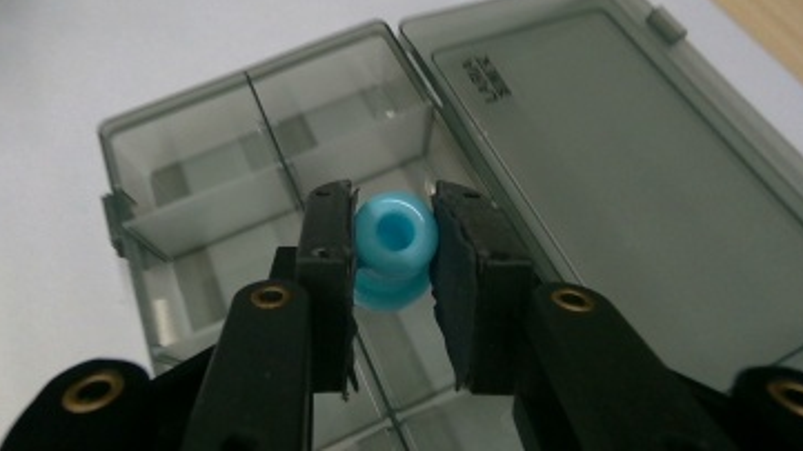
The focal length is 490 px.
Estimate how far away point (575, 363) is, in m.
0.055
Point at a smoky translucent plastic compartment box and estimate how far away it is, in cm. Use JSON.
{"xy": [543, 96], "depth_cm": 23.3}
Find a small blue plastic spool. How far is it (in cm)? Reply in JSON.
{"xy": [394, 223], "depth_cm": 10.0}
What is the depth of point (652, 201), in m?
0.209
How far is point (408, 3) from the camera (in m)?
0.271
